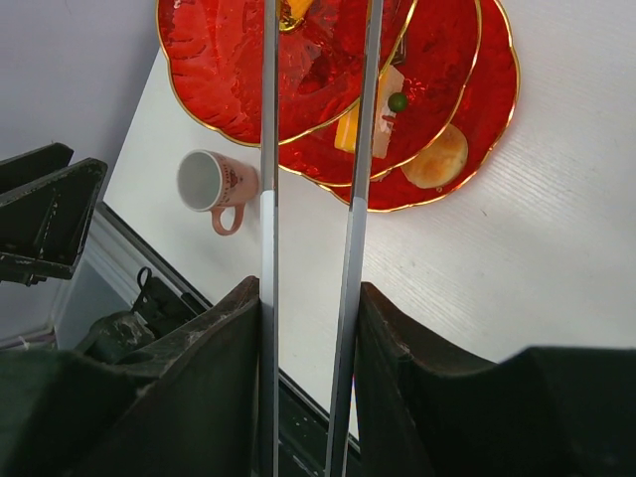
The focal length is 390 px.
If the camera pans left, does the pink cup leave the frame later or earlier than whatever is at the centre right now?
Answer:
later
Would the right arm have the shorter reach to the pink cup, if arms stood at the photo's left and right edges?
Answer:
no
